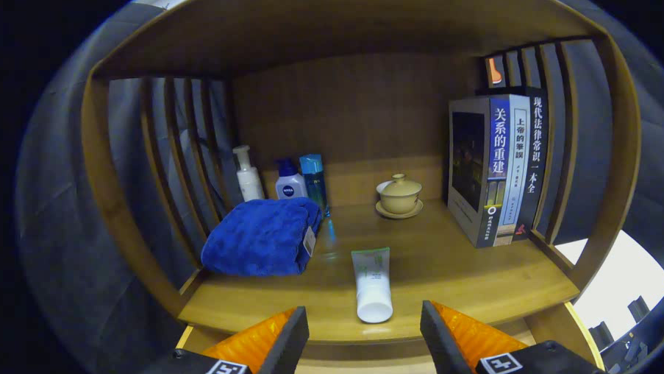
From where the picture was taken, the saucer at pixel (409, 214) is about 0.43 meters away.
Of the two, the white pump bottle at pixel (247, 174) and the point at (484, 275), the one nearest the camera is the point at (484, 275).
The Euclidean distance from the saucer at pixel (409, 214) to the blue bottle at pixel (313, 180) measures 0.19 meters.
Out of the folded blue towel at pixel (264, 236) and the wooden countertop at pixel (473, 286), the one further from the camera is the folded blue towel.
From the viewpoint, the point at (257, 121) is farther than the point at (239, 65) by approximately 0.12 meters.
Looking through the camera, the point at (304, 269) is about 0.33 meters away.
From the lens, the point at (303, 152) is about 0.50 meters away.
